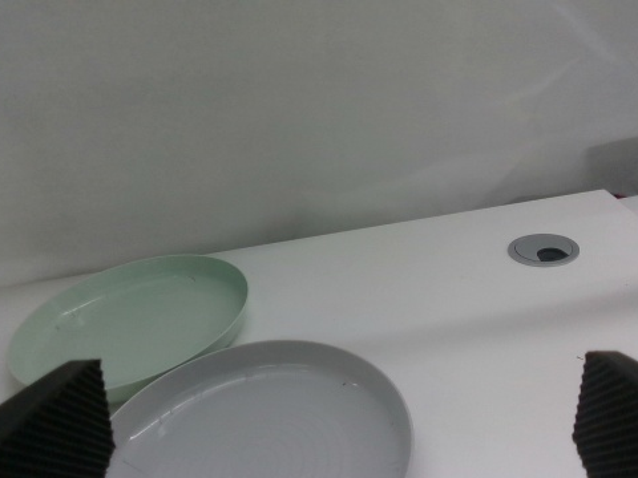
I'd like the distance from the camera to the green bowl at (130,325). 508mm
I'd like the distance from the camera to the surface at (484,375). 385mm
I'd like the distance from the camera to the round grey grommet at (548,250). 520mm
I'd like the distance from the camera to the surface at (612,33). 596mm
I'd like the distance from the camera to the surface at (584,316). 429mm
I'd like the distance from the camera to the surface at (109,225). 596mm
